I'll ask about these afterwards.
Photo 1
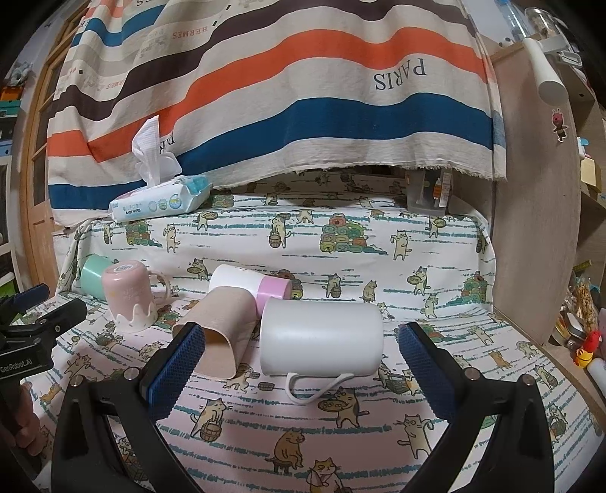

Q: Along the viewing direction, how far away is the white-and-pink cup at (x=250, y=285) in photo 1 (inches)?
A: about 12.2 inches
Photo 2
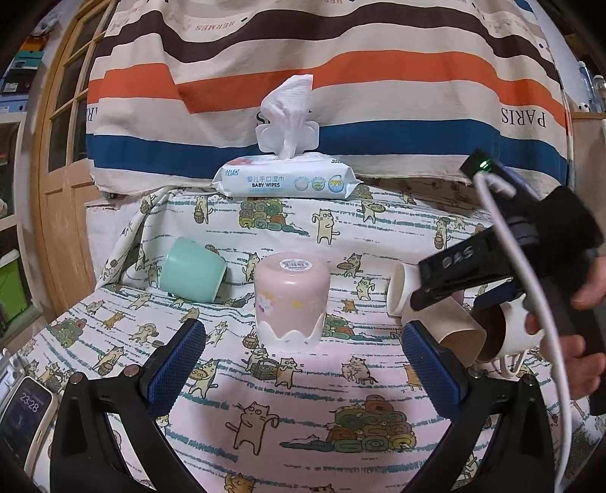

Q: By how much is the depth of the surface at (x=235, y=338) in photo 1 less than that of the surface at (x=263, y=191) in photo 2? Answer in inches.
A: 4.6 inches
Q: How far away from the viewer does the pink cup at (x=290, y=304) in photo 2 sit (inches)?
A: about 8.8 inches
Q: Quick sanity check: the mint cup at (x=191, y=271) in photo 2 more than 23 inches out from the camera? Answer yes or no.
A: no
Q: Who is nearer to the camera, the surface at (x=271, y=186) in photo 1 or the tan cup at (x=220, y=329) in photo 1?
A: the tan cup at (x=220, y=329) in photo 1
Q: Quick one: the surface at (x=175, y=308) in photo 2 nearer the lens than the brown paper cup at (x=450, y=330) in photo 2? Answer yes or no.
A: no
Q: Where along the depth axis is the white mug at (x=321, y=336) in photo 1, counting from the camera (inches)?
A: about 7.7 inches
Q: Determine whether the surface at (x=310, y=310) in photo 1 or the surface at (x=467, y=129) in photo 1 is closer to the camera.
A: the surface at (x=310, y=310) in photo 1
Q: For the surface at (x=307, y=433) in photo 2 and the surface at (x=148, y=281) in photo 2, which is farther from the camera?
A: the surface at (x=148, y=281) in photo 2
